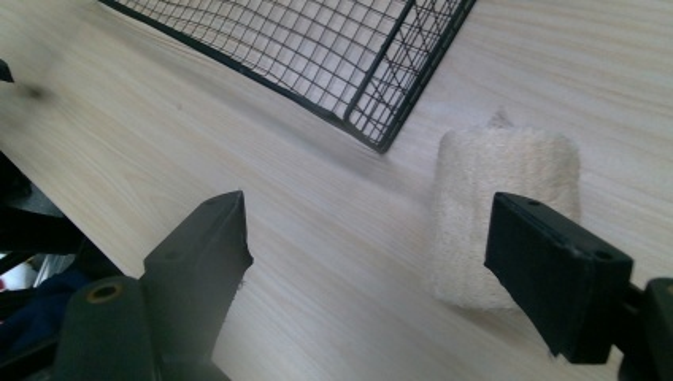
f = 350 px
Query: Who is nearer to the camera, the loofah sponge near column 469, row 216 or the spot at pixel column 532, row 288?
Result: the spot at pixel column 532, row 288
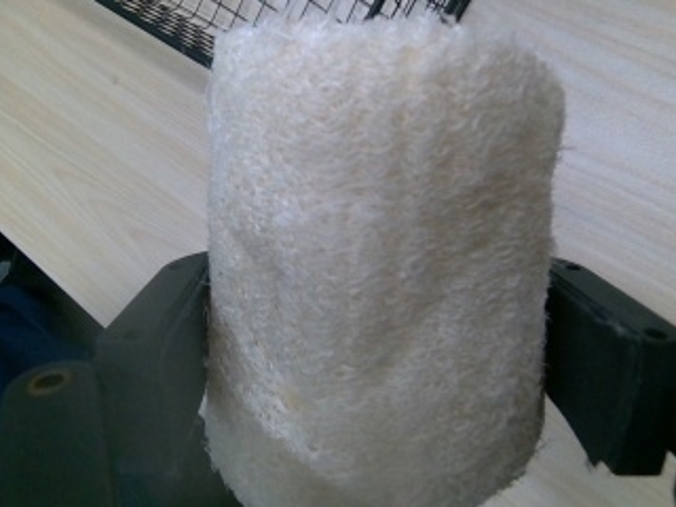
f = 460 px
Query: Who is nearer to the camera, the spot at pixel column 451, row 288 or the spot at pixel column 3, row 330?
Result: the spot at pixel column 451, row 288
